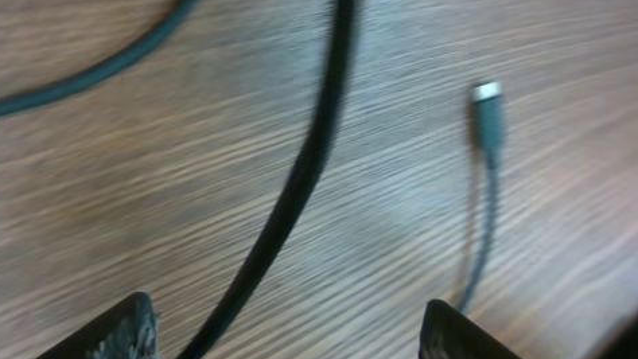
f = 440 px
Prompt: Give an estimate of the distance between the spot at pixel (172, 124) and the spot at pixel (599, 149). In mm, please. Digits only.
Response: 271

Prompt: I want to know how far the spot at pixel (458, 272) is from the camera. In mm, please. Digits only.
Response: 222

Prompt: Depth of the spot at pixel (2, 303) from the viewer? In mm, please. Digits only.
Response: 104

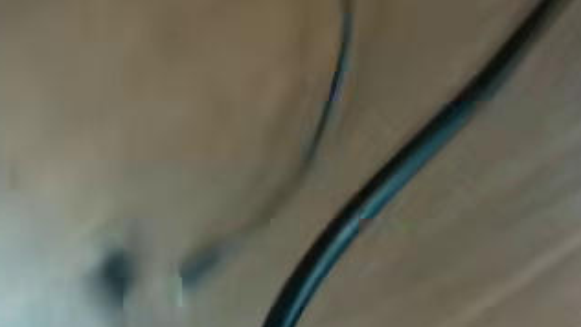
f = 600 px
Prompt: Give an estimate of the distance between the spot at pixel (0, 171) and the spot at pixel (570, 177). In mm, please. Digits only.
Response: 244

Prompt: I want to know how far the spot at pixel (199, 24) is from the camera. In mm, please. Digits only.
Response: 251

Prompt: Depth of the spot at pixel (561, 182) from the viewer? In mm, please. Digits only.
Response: 249

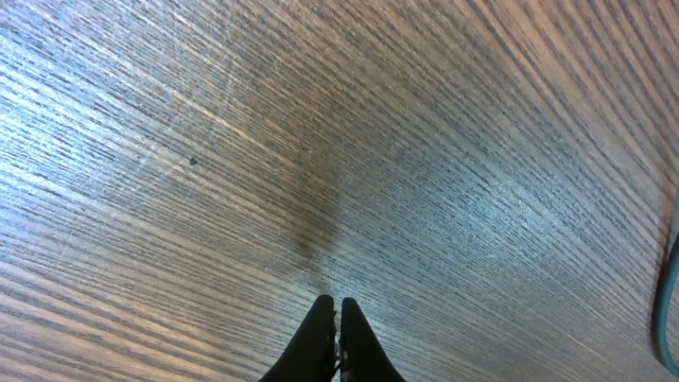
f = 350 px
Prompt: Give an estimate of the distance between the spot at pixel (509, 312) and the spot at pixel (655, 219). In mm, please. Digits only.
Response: 61

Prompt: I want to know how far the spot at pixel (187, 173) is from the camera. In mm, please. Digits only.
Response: 87

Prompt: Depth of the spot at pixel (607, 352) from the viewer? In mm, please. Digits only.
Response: 158

